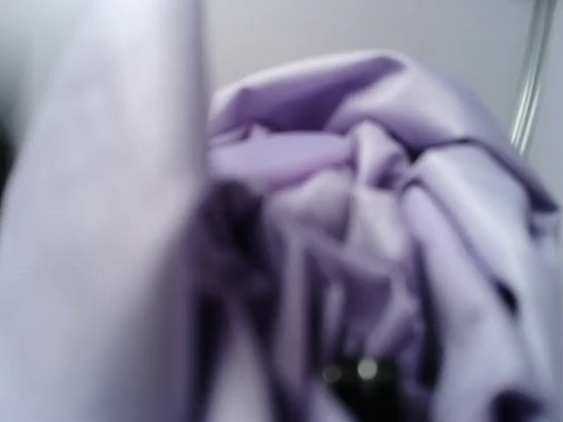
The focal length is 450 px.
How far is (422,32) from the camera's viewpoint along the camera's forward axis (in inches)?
25.87

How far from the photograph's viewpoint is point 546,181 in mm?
657

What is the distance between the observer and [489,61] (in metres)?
0.700

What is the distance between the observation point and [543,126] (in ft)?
2.245

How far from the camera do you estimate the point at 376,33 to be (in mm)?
636

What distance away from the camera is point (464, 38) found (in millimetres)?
680

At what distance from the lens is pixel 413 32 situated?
652mm

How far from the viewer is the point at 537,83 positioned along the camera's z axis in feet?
2.321

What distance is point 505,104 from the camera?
0.721 metres
